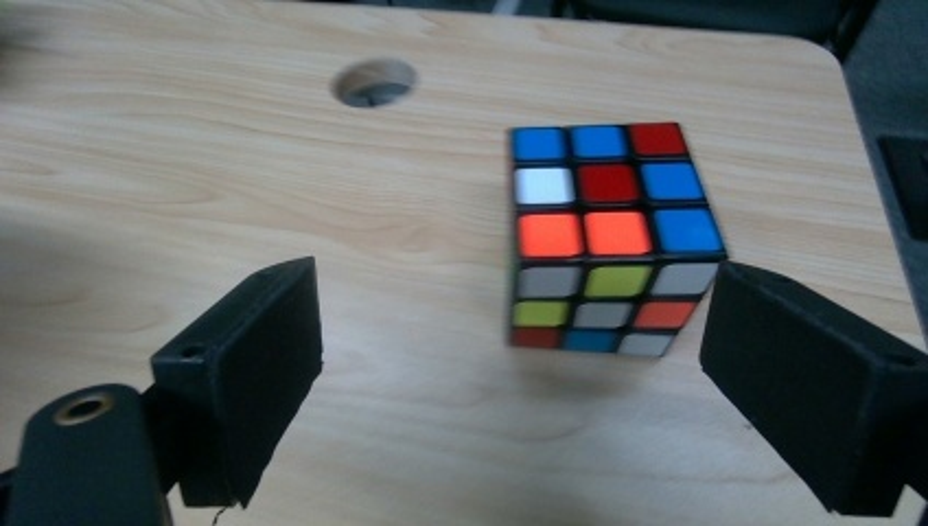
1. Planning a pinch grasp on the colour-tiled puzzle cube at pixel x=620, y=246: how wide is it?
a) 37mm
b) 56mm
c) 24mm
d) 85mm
b
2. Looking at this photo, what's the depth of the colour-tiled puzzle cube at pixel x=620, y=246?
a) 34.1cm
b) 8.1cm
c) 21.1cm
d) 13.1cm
d
